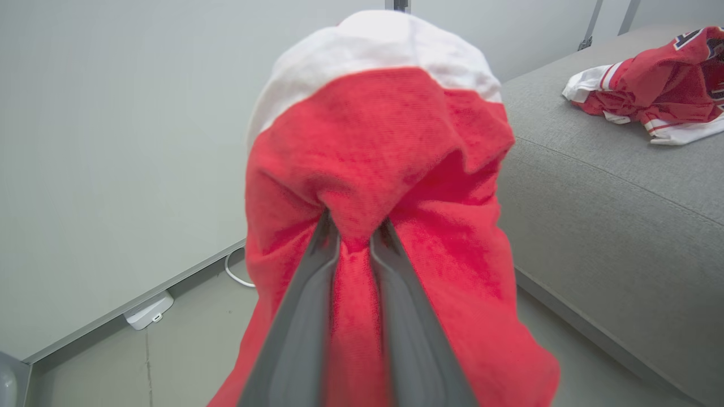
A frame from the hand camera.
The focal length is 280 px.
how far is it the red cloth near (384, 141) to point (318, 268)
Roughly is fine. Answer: 4 cm
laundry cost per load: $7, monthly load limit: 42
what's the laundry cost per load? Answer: It's $7 per load.
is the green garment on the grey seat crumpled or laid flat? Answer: It's crumpled, but it's red and white, not green.
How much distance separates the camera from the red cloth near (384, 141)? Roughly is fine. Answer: 8 cm
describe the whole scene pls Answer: Two dark gripper fingers are pinching a red and white piece of fabric in the middle of the view. To the right is a grey upholstered surface with another crumpled red and white garment on it. On the left are a pale wall or panel and a greyish floor, with a small white device and a white cable near the base.
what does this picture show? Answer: A gripper holds a red and white cloth up close to the camera, with a grey sofa-like seat and another red and white garment behind it.
